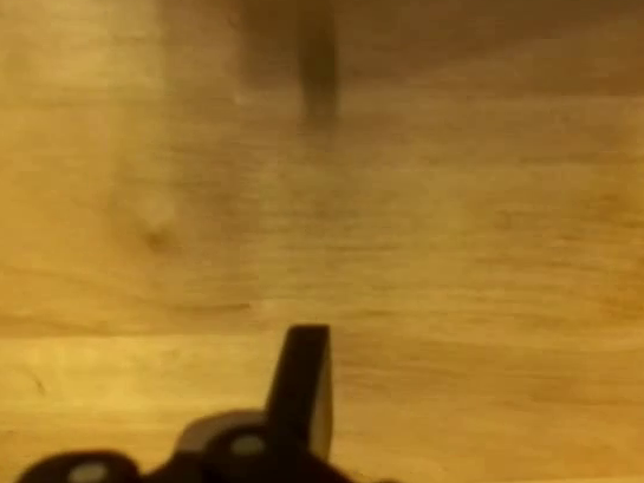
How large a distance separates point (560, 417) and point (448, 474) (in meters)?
0.042

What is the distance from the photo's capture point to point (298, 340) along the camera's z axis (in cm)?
14.8

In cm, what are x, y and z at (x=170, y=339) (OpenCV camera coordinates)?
(-4.1, 2.7, 24.3)

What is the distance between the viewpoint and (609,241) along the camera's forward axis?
0.231 meters

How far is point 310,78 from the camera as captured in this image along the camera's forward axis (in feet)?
0.664

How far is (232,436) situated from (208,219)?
11.3 centimetres

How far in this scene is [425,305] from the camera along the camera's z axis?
241mm

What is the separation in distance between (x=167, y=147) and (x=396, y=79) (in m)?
0.056

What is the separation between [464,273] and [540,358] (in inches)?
1.65

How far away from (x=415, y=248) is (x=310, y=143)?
0.041 meters

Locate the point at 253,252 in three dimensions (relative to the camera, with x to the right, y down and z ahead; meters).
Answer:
(-0.017, 0.003, 0.228)

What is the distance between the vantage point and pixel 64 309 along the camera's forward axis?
0.773ft

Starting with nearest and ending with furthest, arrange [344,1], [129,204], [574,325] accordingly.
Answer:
[344,1], [129,204], [574,325]

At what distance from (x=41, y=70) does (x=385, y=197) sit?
83 millimetres

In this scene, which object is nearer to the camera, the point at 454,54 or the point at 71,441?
the point at 454,54

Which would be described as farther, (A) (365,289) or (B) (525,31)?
(A) (365,289)

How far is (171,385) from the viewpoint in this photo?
25.3 centimetres

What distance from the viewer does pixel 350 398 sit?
0.852 ft

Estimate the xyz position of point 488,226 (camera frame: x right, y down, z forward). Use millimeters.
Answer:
(44, -4, 227)

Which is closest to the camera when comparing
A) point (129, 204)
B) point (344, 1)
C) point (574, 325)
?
point (344, 1)

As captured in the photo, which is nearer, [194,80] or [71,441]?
[194,80]

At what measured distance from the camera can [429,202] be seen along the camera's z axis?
0.222m

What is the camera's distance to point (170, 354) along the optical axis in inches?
9.70
